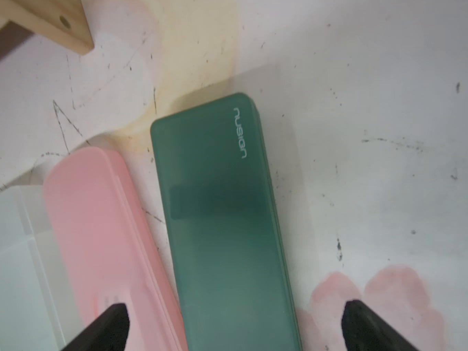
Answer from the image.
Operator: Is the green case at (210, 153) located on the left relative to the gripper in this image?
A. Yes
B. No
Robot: A.
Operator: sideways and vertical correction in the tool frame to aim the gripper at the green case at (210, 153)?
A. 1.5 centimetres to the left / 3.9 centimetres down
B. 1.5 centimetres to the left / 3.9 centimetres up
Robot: B.
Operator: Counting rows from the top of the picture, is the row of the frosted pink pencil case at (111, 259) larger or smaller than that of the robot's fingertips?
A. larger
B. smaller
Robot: B.
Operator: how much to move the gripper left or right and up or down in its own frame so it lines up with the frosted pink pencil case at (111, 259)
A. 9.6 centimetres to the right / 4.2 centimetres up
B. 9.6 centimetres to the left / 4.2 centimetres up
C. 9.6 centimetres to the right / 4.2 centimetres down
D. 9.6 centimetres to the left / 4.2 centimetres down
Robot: D.
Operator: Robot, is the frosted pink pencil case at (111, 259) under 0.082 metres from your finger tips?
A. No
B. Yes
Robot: A.
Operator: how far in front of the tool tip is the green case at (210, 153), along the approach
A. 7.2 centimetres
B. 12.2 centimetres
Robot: A.
